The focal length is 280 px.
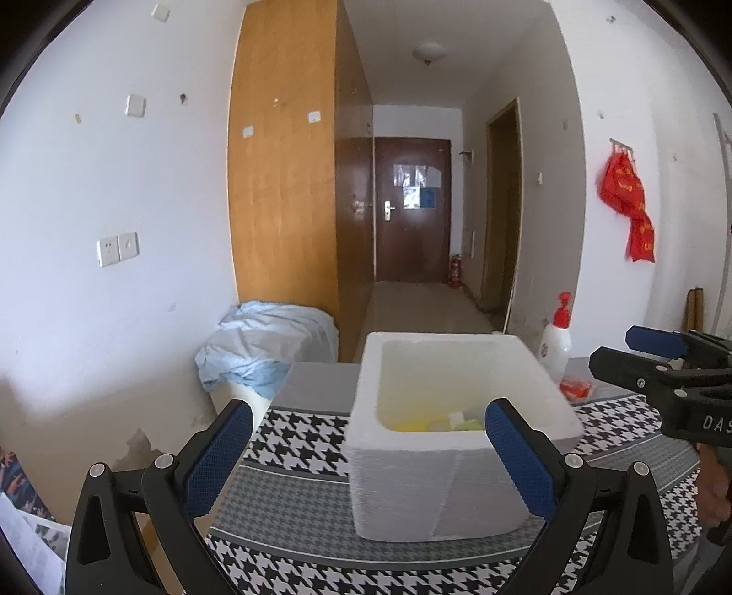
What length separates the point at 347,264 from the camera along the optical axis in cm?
168.4

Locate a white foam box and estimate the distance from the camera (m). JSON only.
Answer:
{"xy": [458, 485], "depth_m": 0.172}

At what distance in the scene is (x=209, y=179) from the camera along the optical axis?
108.6cm

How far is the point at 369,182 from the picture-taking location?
2955 millimetres

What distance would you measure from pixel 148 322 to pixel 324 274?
2.869ft

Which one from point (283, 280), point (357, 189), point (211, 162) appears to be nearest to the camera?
point (211, 162)

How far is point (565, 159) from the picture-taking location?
1115 millimetres

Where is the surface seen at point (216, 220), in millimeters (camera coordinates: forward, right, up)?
(1213, -764, 492)

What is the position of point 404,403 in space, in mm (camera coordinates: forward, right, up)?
(331, 44, -104)

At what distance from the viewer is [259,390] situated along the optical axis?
106.9 cm

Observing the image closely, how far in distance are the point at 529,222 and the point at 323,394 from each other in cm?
193.0

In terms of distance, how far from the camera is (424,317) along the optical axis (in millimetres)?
2758

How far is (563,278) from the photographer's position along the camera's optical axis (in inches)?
51.78

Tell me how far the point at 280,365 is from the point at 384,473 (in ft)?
3.09

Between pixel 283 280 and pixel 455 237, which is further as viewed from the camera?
pixel 455 237

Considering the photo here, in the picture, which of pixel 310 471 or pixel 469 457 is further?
pixel 310 471

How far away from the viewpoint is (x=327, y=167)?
3.940ft

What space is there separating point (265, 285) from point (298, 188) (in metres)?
0.55
